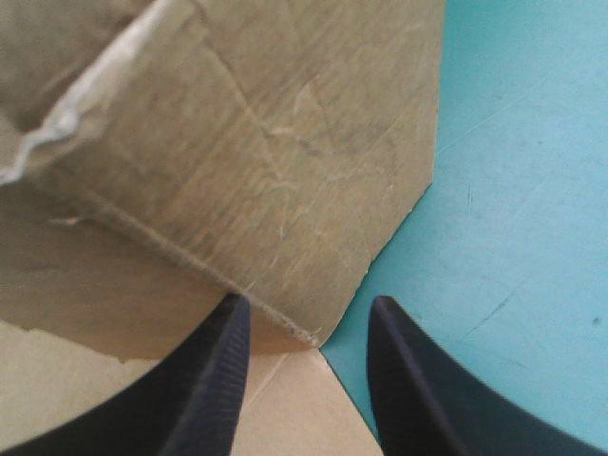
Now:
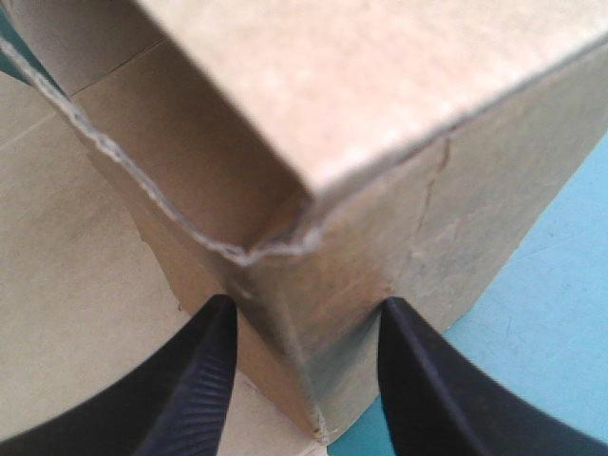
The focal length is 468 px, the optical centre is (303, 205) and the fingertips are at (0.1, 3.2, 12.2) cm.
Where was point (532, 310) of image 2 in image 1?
[490, 173]
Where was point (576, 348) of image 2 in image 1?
[538, 199]
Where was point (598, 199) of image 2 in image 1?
[542, 52]
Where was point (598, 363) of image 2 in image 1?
[563, 209]
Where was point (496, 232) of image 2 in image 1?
[383, 94]
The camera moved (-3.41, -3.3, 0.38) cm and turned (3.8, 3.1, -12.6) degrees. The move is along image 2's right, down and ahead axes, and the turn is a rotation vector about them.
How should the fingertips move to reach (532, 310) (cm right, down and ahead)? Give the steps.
Same point in image 1: (490, 173)
Lens distortion: small
With the camera's turn undone = (490, 173) rotated by (-3.8, -3.1, 12.6) degrees = (461, 242)
Parallax in x = 461 − 532 = -71 px
Pixels from centre = 461 − 303 = 158 px
Depth = (focal length × move right − pixels from centre × move ahead) / parallax = (468 × (-3.41) − 158 × 0.38) / (-71) = (-1595.88 − 60.04) / (-71) = -1655.92 / (-71) = 23.3 cm
Right of the camera ≈ 11.3 cm
Down from the camera ≈ 5.2 cm
Offset = (right, down, depth) − fingertips = (11.3, 5.2, 23.3) − (0.1, 3.2, 12.2) = (11.2, 2.0, 11.1) cm
Is that point where the fingertips would close? no
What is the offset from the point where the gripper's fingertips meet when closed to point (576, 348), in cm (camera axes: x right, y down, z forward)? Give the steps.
Same point in image 1: (538, 199)
Lens distortion: small
With the camera's turn undone = (538, 199) rotated by (-3.8, -3.1, 12.6) degrees = (501, 277)
Parallax in x = 501 − 576 = -75 px
Pixels from centre = 501 − 303 = 198 px
Depth = (focal length × move right − pixels from centre × move ahead) / parallax = (468 × (-3.41) − 198 × 0.38) / (-75) = (-1595.88 − 75.24) / (-75) = -1671.12 / (-75) = 22.3 cm
Right of the camera ≈ 12.8 cm
Down from the camera ≈ 6.7 cm
Offset = (right, down, depth) − fingertips = (12.8, 6.7, 22.3) − (0.1, 3.2, 12.2) = (12.7, 3.5, 10.1) cm
Is that point where the fingertips would close? no
